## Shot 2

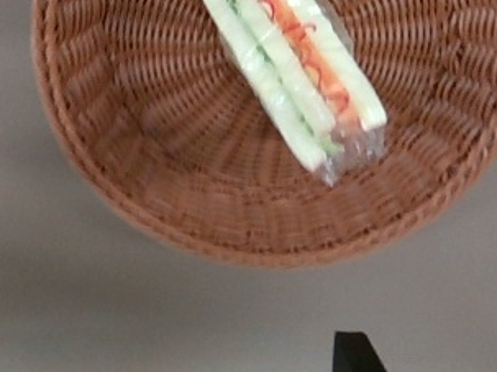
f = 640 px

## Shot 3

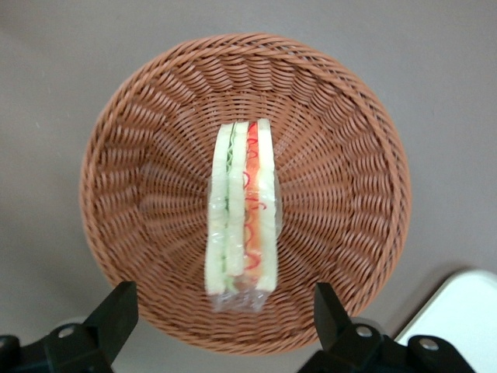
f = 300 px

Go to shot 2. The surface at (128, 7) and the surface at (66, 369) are 31 cm apart.
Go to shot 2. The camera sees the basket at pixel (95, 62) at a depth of 40 cm.
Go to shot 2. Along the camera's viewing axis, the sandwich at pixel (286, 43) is 33 cm out.
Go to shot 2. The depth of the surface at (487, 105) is 39 cm.
